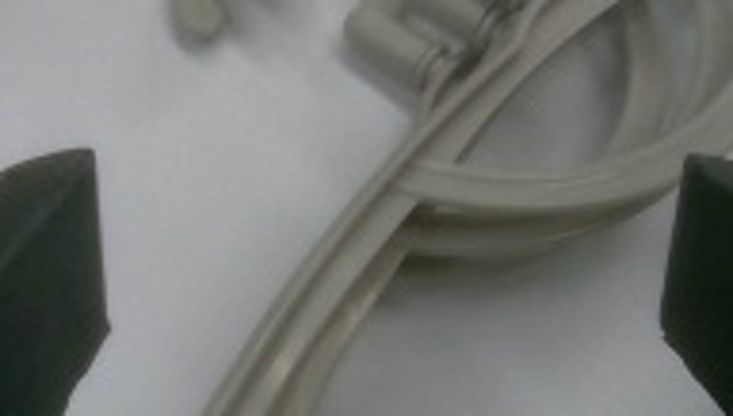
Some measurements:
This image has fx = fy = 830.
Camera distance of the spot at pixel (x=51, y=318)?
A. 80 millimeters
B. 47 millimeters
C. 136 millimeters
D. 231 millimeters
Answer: A. 80 millimeters
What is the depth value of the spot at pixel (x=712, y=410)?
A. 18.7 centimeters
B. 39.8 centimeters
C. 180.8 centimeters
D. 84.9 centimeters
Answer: A. 18.7 centimeters
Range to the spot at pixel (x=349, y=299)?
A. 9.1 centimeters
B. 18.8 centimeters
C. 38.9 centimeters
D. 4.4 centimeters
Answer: B. 18.8 centimeters
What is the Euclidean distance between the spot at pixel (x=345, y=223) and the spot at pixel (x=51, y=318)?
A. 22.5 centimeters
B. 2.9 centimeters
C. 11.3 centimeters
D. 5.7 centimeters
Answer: C. 11.3 centimeters
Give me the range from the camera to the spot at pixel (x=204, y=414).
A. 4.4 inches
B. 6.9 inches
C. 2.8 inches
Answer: B. 6.9 inches
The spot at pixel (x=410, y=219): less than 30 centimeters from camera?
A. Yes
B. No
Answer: A. Yes
